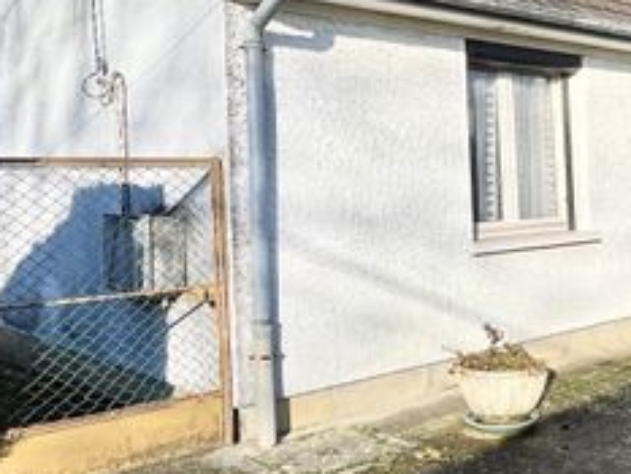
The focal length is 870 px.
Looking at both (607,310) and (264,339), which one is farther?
(607,310)

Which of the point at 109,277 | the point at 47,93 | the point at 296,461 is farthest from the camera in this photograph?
the point at 47,93

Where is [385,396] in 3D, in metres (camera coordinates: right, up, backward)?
(0.54, -1.13, -6.42)

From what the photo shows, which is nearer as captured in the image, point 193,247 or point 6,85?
point 193,247

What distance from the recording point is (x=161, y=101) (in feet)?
22.6

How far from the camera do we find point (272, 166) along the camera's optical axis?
5.92 meters

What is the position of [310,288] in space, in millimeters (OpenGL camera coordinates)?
(16, -330, -6066)

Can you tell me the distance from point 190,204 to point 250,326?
3.40 ft

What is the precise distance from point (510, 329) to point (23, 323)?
488 cm

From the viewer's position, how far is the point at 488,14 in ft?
21.9

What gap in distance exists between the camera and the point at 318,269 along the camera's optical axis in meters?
6.10

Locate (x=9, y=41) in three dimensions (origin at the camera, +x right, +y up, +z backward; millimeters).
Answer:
(-2901, 2003, -9907)

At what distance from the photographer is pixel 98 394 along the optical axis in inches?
300

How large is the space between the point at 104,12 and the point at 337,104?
2481 millimetres

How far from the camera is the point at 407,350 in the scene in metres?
6.52

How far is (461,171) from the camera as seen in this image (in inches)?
270

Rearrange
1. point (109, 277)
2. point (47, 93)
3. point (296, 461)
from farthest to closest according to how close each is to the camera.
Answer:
point (47, 93) → point (109, 277) → point (296, 461)

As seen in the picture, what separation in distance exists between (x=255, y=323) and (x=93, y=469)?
46.7 inches

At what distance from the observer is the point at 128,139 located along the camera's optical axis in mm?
7368

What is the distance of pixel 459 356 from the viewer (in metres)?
6.16

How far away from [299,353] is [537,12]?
3278 mm

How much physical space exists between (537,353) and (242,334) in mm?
2719
